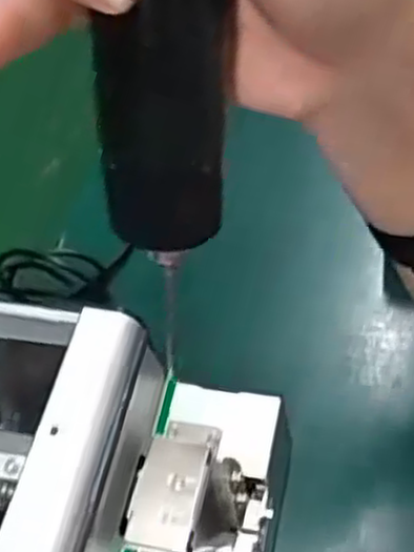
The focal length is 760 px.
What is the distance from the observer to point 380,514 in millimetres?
408

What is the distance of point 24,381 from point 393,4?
280 mm

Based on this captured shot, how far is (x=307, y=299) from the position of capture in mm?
454

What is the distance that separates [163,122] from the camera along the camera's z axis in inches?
8.16

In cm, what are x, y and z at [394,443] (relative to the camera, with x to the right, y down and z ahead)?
(10.8, 9.6, 42.9)

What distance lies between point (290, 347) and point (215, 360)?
45mm

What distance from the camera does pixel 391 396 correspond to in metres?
0.44

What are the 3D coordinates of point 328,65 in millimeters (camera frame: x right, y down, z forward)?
(34, -58, 207)

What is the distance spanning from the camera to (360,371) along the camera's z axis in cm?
44.4

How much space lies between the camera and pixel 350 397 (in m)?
0.44

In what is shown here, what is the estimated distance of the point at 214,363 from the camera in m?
0.45

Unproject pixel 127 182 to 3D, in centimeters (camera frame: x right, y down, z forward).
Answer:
(-2.1, -2.6, 21.6)

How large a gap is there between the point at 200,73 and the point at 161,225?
0.150ft

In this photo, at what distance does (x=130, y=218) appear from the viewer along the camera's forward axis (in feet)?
0.72

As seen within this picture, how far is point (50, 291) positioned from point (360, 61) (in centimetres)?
32.5

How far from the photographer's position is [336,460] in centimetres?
42.7
